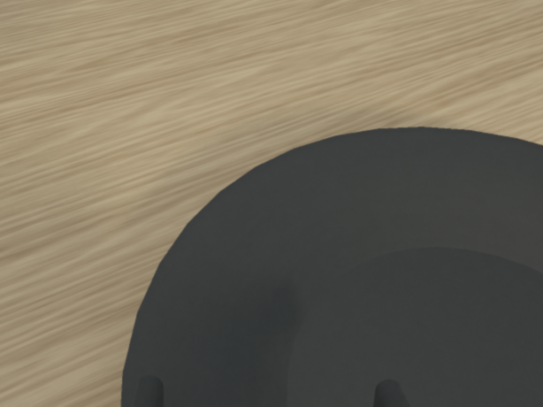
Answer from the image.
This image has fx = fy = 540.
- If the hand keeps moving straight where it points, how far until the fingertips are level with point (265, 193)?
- 65 mm.
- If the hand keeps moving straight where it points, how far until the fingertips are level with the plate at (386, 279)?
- 53 mm.
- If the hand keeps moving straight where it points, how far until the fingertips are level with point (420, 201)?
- 73 mm.
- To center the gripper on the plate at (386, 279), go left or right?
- Right.
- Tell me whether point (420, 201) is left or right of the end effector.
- Right.
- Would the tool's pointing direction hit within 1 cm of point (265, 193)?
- No.
